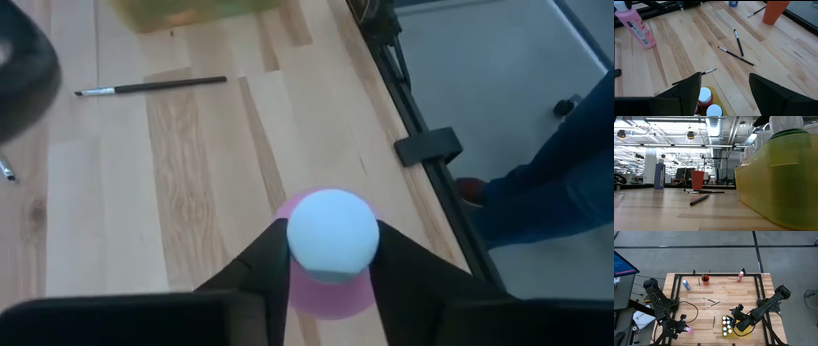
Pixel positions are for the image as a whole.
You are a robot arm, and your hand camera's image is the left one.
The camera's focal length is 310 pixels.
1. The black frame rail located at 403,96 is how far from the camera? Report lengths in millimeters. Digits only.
312
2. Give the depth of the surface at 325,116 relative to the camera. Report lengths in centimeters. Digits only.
30.0
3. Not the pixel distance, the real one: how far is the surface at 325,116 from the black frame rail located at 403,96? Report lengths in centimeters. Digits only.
8.3
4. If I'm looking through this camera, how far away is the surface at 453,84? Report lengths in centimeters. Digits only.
130.7
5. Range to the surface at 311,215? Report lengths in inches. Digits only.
3.7
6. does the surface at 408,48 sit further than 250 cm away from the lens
No
